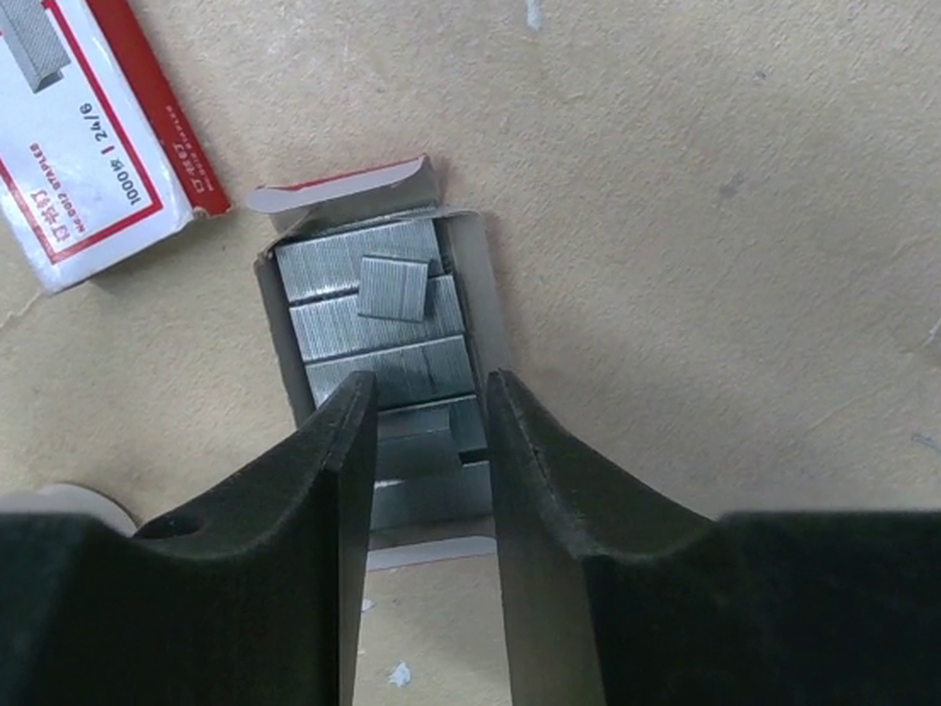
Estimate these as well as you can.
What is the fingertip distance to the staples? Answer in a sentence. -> The fingertips are 1.8 cm from the staples.
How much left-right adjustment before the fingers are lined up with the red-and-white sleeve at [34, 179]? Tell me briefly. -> Should be 7.6 cm to the left.
